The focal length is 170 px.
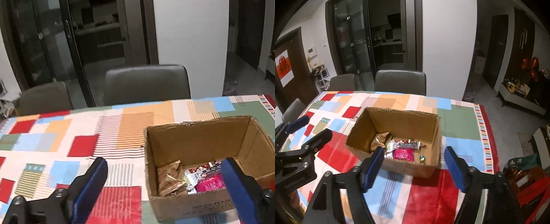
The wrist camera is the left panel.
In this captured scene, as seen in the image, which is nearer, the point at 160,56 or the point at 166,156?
the point at 166,156

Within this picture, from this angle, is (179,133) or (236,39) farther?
(236,39)

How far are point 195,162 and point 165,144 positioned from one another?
0.361 feet

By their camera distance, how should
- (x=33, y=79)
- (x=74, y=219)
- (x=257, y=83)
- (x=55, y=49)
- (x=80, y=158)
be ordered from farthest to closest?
(x=257, y=83)
(x=33, y=79)
(x=55, y=49)
(x=80, y=158)
(x=74, y=219)

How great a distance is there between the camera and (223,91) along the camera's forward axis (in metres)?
1.581

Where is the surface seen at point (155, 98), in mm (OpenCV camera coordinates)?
(77, -57, 700)

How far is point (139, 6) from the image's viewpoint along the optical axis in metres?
1.152

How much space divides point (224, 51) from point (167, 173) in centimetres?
127.3

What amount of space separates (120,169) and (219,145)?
0.867 feet

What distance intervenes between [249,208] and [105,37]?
11.343ft

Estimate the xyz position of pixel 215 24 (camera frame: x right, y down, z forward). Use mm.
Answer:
(587, -705, 1075)

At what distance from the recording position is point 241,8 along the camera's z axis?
227.8cm

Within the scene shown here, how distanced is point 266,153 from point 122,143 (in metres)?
0.395

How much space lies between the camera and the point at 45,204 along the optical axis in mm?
74

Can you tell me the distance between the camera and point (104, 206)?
0.348 m

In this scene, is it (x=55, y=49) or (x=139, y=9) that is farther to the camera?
(x=55, y=49)

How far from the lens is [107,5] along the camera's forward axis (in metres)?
2.951

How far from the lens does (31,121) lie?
71.9 centimetres

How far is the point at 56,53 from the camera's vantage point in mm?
1442

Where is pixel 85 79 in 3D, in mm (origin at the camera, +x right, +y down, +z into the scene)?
(-525, -320, 1593)

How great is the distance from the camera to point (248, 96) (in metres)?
0.584

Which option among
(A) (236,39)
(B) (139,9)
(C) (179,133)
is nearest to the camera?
(C) (179,133)

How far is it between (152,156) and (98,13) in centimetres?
365.5
